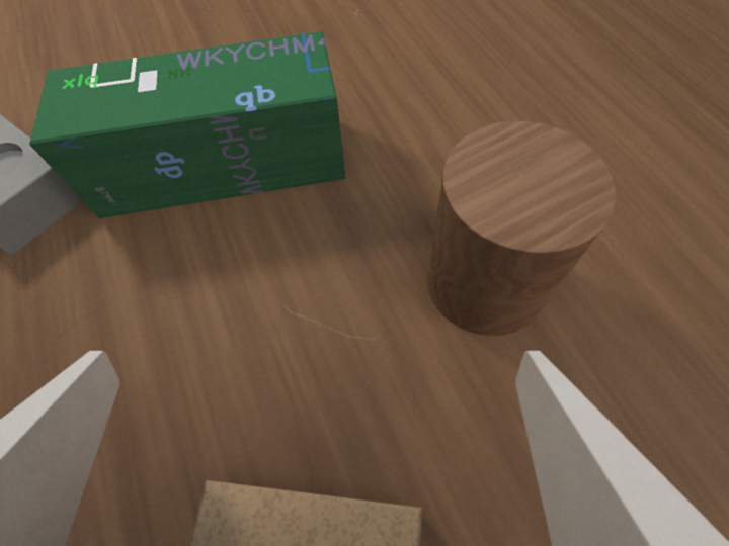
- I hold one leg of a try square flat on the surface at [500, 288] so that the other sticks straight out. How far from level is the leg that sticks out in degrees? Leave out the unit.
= 0
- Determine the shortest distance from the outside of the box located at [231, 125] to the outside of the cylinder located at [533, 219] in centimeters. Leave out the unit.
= 5.4
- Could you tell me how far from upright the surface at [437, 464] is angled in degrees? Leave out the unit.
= 90
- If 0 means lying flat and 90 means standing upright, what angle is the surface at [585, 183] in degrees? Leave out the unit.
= 0
